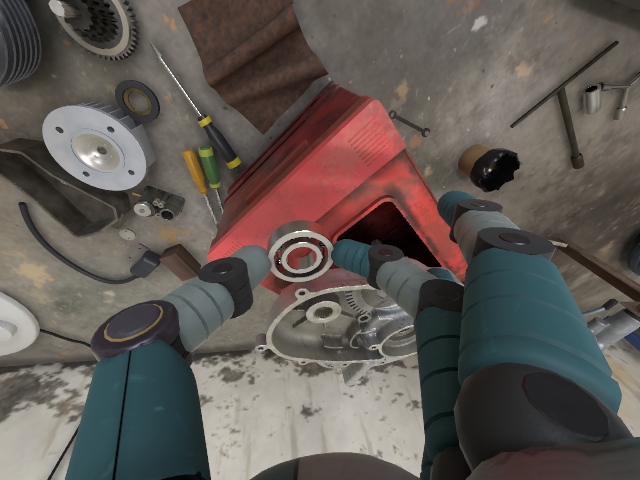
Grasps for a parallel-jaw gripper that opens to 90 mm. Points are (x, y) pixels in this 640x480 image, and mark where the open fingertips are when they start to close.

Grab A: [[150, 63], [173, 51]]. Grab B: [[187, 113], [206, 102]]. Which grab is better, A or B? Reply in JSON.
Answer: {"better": "B", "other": "off_balance"}

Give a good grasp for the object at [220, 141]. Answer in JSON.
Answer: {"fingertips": [[191, 118], [212, 107]]}

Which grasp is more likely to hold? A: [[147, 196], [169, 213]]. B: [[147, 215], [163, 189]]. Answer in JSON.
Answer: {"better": "B", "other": "too_narrow"}

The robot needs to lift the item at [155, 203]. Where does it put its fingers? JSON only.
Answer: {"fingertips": [[142, 184], [176, 221]]}

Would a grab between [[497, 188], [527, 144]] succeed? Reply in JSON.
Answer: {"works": false, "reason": "slips"}

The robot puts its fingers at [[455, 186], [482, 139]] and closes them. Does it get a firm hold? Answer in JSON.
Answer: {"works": false, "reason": "slips"}

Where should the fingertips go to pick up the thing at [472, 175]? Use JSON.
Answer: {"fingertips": [[471, 187], [507, 145]]}

